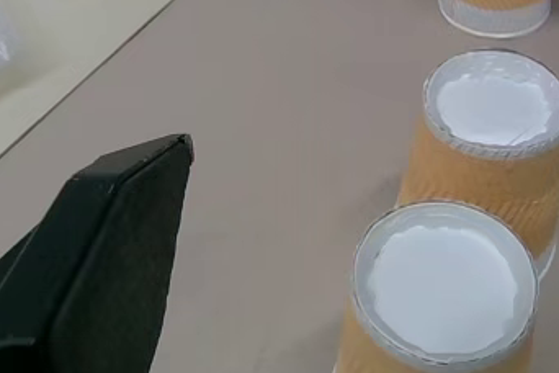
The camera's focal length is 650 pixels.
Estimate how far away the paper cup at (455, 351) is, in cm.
18.0
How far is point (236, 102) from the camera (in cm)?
34.4
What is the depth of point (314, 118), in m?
0.333
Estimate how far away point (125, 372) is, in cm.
7.5
